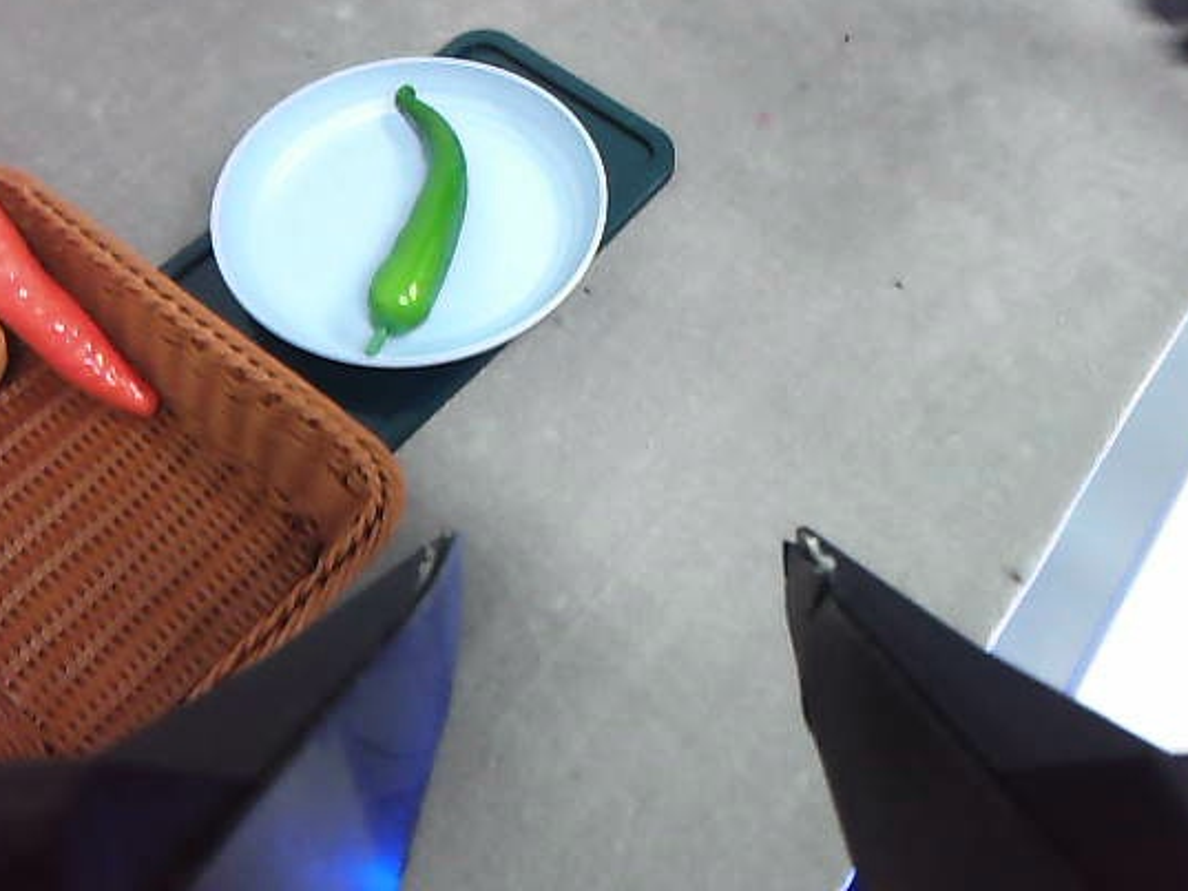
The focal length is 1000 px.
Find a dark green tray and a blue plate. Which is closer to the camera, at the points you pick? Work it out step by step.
Dark green tray: pixel (392, 399), depth: about 49.0 cm
Blue plate: pixel (317, 184), depth: about 55.5 cm
Compare the depths: 49.0 < 55.5
Closer to the camera: dark green tray
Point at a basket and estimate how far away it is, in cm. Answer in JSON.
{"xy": [107, 560], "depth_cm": 43.6}
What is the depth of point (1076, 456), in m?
0.489
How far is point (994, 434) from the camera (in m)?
0.494
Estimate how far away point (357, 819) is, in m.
0.093
